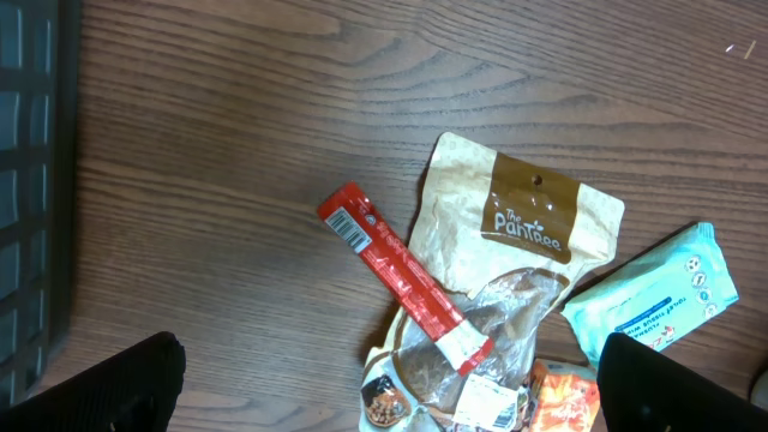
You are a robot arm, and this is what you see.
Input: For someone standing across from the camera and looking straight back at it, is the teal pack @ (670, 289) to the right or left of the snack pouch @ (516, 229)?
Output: Left
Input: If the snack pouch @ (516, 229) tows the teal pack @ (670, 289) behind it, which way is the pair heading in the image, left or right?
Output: Left
